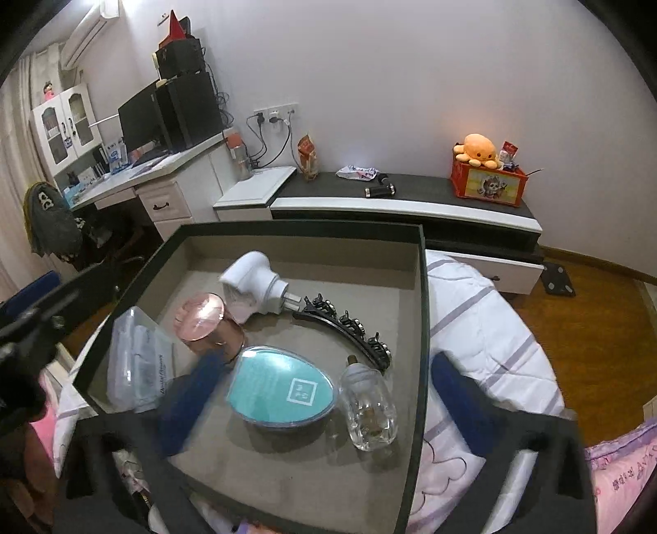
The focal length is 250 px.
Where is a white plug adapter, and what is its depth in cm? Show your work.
Pixel: (253, 277)
Edge pixels: (231, 264), (271, 313)
Apparent span = sqrt((271 - 231)^2 + (313 - 264)^2) = 63 px
Physical span: about 5.5 cm
Distance from the camera = focal length * physical span / apparent span = 250 * 5.5 / 63 = 21.8 cm
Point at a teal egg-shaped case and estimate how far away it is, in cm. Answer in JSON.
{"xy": [283, 390], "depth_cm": 14.6}
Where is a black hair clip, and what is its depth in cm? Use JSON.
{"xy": [345, 325], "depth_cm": 20.0}
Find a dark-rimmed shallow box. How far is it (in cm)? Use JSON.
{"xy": [423, 312], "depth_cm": 15.7}
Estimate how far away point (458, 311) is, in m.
0.20
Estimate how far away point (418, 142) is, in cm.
99.4
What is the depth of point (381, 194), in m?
0.97
